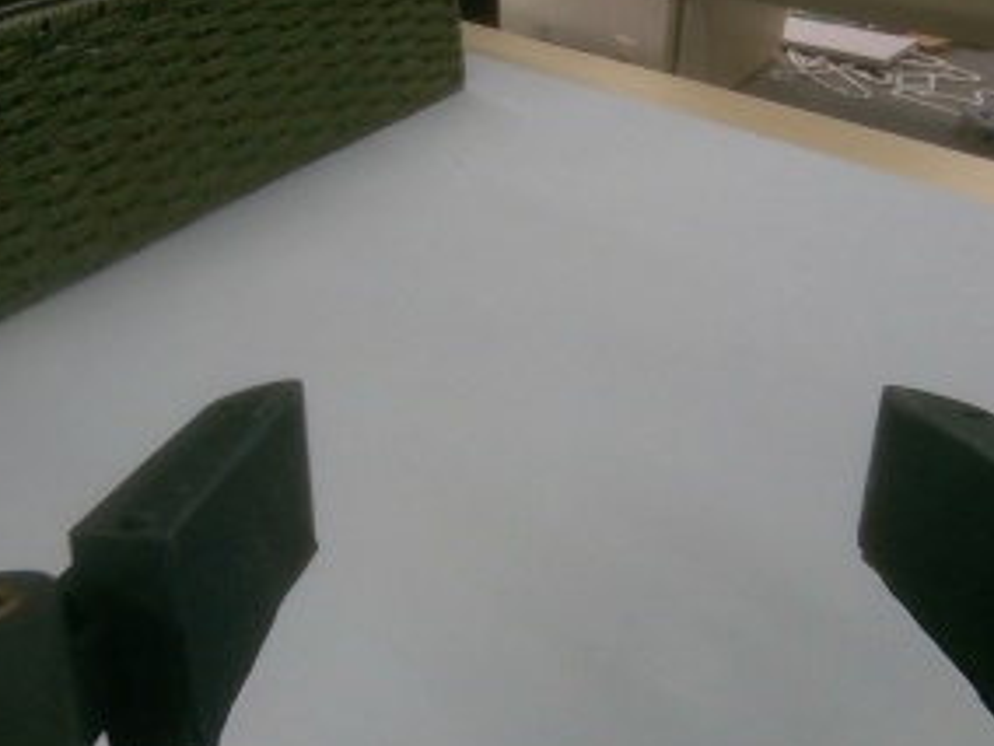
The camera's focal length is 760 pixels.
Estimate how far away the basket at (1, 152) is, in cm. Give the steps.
Actual size ≈ 11.4 cm
Edges: (82, 0), (160, 232)
Apparent size = √((160 - 82)² + (232 - 0)²) = 245 px
Depth = focal length × actual size / apparent size = 760 × 11.4 / 245 = 35.4 cm
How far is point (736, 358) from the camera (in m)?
0.327
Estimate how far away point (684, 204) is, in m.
0.420
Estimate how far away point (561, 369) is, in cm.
32.6
